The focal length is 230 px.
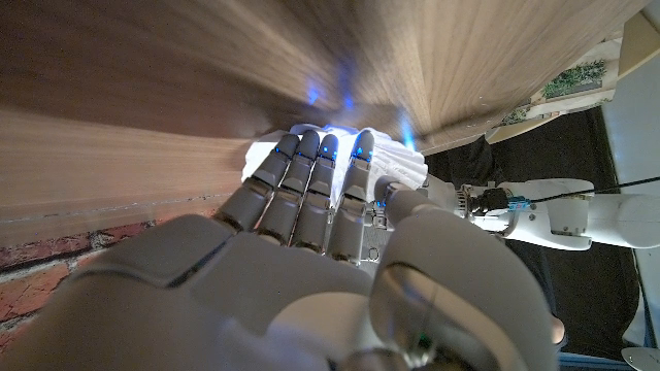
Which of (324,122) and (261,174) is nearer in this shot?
(261,174)

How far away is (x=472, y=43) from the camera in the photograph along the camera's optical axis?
10.0 centimetres

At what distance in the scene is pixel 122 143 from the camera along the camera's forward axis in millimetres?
115

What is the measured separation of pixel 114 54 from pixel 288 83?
0.176 ft

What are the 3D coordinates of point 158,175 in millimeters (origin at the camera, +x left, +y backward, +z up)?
(142, -185, 13)

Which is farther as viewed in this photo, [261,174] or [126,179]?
[126,179]

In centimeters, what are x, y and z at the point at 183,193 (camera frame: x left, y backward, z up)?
(18.8, -28.6, 0.0)

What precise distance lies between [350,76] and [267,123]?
0.055 m

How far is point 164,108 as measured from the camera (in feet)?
0.306

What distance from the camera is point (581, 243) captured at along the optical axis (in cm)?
29.0

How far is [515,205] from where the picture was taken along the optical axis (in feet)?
0.927

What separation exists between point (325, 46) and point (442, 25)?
0.144 ft

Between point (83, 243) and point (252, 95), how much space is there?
0.563 m

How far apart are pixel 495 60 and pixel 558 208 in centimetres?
27.2

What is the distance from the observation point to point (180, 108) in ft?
0.316

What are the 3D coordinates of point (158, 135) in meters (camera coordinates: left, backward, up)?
(0.088, -0.115, 0.027)

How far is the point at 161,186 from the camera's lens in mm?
224

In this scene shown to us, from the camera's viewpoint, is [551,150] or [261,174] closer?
[261,174]

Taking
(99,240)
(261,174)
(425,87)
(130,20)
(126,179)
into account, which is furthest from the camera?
(99,240)

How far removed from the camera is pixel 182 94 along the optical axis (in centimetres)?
8.6

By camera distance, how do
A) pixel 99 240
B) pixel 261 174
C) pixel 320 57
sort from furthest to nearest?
pixel 99 240, pixel 261 174, pixel 320 57

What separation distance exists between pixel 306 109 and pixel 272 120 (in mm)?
20

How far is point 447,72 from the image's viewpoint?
12.4 centimetres
